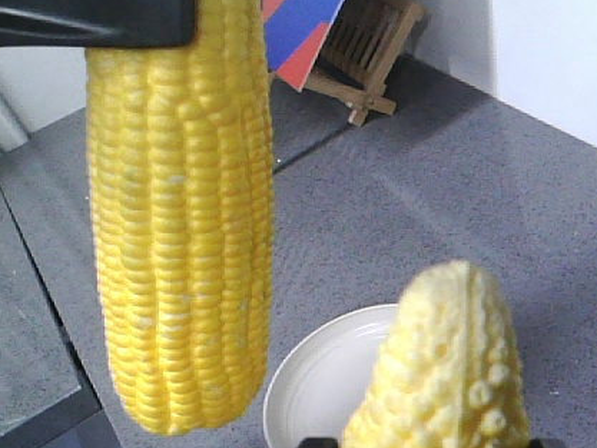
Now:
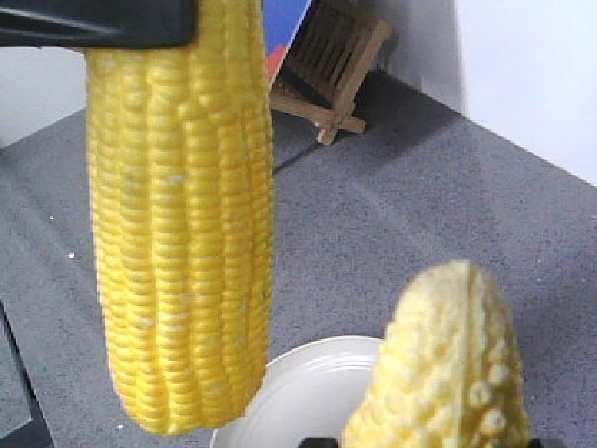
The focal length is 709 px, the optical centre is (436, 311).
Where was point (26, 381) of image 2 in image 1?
[72, 352]
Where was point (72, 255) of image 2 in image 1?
hidden
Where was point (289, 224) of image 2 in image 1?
[325, 201]
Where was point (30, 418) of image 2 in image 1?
[79, 387]
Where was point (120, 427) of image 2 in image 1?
hidden
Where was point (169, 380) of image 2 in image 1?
moved
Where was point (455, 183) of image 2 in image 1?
[488, 161]
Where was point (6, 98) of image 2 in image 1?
[37, 82]
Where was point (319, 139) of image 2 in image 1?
[351, 120]
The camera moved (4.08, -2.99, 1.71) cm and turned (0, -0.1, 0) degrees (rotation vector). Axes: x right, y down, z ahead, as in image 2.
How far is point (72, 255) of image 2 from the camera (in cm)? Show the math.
Match in image 1: hidden, so can't triangulate
Estimated depth: about 90.5 cm
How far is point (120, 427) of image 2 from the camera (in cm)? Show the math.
Match in image 1: hidden, so can't triangulate
Estimated depth: about 67.7 cm
